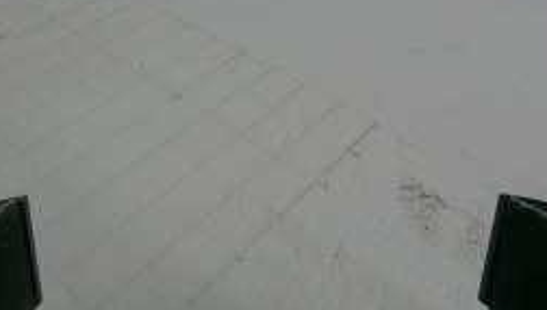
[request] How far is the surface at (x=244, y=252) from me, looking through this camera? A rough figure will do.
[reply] Roughly 17 cm from the viewpoint.
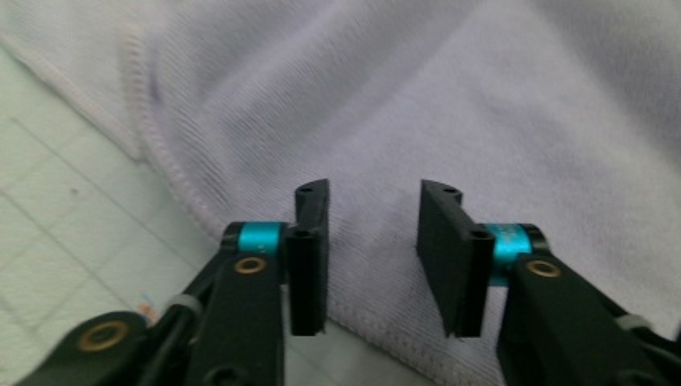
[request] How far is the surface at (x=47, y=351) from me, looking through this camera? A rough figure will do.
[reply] Roughly 10 cm from the viewpoint.
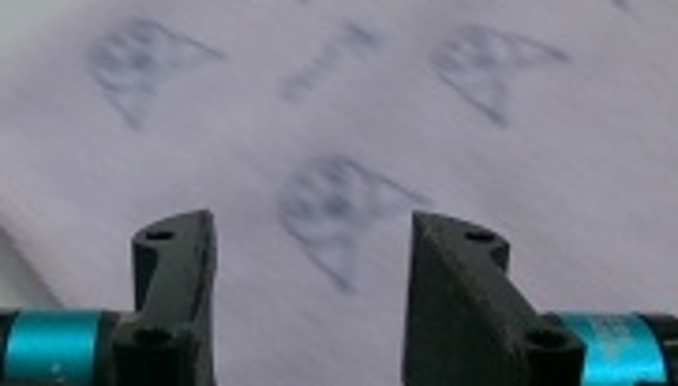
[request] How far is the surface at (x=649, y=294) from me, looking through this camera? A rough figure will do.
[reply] Roughly 17 cm from the viewpoint.
